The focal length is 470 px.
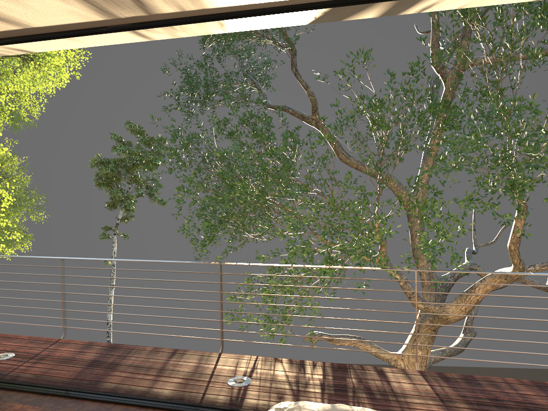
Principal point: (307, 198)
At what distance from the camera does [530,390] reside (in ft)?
10.6

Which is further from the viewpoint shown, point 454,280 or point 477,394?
point 454,280

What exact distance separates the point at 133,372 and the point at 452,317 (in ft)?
26.2

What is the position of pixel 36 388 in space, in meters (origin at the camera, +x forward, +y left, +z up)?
(3.38, 1.94, -1.36)

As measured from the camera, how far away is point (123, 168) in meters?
21.8

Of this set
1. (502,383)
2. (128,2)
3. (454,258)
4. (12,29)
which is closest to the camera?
(128,2)

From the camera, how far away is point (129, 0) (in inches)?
96.0

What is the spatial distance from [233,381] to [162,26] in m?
2.51

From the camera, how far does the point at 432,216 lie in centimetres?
621

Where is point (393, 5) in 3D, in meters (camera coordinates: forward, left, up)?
(2.95, -0.54, 1.20)

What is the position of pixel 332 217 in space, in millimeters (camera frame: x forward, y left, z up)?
(7581, -408, -298)

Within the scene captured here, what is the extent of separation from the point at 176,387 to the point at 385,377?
4.99 ft

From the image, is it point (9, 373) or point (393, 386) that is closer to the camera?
point (393, 386)

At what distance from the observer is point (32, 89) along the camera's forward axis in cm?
1142

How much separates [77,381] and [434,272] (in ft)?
30.8

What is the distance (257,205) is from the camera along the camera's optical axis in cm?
965

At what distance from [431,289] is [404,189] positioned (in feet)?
8.17

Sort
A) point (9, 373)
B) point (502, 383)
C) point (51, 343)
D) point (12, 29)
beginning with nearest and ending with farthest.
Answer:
point (12, 29) → point (502, 383) → point (9, 373) → point (51, 343)

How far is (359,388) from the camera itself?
3.31 metres

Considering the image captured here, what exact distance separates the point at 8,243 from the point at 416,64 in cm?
1480

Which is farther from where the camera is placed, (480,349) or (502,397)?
(480,349)

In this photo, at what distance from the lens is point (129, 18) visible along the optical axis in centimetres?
288

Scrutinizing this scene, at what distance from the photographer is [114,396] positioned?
3254 mm
